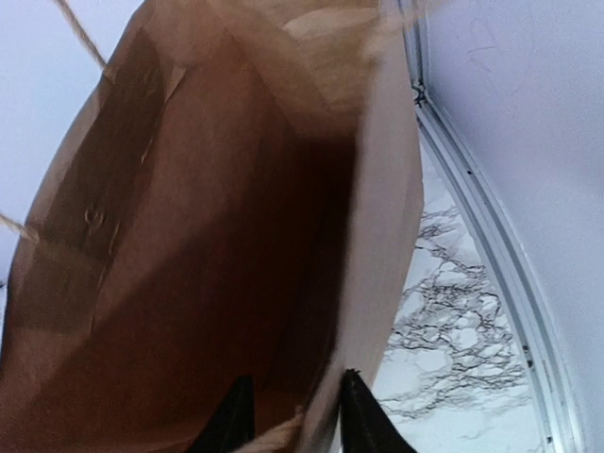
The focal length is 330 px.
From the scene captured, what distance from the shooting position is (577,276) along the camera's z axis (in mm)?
222

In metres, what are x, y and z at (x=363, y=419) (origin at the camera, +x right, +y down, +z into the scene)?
(0.016, 0.046, 0.066)

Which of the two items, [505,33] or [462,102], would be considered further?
[462,102]

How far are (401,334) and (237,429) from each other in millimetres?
295

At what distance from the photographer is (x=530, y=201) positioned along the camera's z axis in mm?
278

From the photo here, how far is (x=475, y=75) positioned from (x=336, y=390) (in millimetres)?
356

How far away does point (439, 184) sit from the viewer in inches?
14.39

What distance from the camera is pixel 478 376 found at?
0.900ft

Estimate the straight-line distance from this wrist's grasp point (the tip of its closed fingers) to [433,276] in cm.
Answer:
28.4

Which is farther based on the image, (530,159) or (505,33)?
(530,159)

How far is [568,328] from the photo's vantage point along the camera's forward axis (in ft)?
0.797

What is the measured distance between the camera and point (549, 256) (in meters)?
0.264

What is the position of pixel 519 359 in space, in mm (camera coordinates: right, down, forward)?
(235, 141, 264)

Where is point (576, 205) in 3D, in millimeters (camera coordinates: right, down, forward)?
(236, -16, 201)

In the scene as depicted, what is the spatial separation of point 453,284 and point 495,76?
0.222m

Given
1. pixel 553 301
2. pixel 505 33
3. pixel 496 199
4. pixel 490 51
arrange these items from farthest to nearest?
pixel 496 199, pixel 553 301, pixel 490 51, pixel 505 33

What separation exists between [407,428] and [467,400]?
6.9 centimetres

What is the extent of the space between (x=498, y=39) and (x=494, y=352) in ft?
1.005

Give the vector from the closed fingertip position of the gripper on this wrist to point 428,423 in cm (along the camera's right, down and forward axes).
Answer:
(13.8, 15.4, 18.0)

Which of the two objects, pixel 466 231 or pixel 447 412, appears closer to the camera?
pixel 447 412

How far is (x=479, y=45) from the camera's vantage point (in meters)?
0.259

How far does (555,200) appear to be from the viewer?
9.16 inches

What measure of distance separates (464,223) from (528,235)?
7.9cm

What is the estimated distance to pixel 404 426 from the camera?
28.1 centimetres

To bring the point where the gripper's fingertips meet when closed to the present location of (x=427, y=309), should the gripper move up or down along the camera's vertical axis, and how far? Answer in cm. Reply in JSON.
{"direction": "down", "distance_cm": 3.9}

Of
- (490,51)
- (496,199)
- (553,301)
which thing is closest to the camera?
(490,51)
